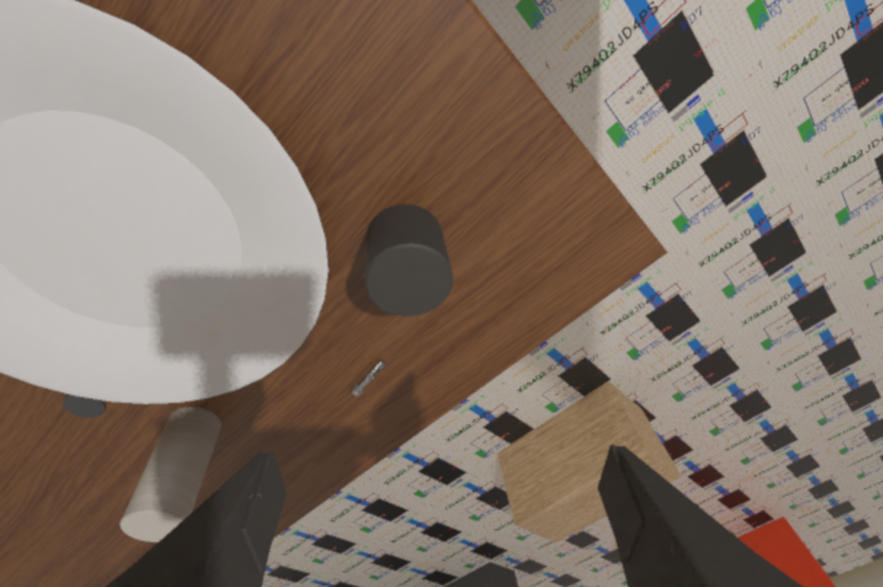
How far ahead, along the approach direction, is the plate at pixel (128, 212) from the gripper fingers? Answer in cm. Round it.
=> about 12 centimeters
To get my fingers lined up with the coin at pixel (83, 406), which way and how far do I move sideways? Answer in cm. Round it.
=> left by 21 centimeters
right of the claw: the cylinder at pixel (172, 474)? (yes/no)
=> no
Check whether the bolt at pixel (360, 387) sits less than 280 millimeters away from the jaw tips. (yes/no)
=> yes
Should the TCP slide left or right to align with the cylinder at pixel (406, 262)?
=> left
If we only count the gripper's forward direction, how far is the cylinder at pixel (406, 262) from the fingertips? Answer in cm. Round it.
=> about 9 centimeters
